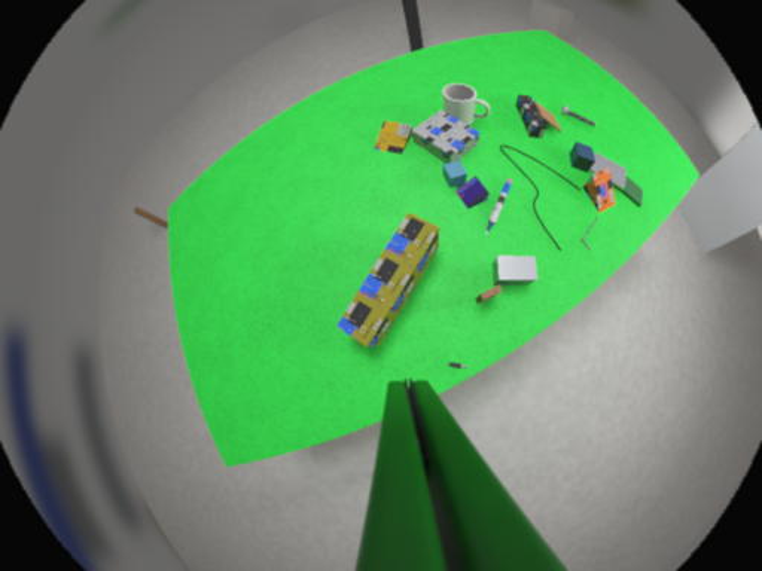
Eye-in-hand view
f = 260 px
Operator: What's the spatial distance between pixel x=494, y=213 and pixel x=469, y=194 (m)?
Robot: 0.06 m
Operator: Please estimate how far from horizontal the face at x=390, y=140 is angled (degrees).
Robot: 23°
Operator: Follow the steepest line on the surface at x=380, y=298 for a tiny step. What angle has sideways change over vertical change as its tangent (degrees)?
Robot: 90°
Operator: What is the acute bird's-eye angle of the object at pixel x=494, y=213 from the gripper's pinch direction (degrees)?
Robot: 59°
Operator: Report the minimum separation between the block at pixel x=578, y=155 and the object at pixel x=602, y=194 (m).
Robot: 0.03 m
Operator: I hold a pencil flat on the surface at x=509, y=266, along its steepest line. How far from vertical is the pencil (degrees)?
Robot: 90°
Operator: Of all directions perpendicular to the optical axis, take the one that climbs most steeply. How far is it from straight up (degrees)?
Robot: 73°
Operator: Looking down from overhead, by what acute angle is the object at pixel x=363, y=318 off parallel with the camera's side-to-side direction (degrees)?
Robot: 58°
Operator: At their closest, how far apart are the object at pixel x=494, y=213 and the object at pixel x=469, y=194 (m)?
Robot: 0.02 m
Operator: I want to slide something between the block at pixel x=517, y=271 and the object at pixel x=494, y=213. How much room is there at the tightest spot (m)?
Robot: 0.05 m
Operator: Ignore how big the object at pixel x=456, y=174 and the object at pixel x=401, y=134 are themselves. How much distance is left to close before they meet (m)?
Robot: 0.11 m
